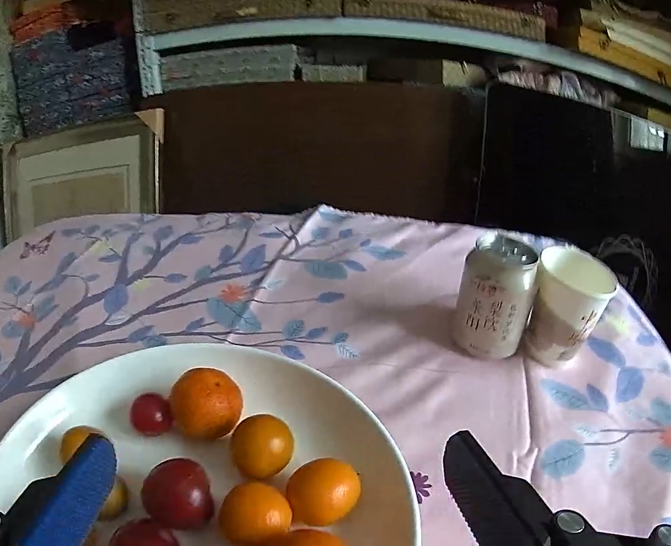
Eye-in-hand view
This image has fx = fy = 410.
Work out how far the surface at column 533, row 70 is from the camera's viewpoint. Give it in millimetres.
I'd estimate 960 mm.
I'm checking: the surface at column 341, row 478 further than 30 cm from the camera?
no
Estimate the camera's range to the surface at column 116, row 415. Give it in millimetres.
The camera is 240 mm from the surface at column 116, row 415.
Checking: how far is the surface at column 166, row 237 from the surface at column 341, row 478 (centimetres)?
I'd say 40.0 cm.
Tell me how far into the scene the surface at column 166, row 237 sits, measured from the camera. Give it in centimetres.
Roughly 49.0 cm from the viewpoint.
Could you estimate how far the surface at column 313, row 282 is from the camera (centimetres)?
It's 41.4 cm away.
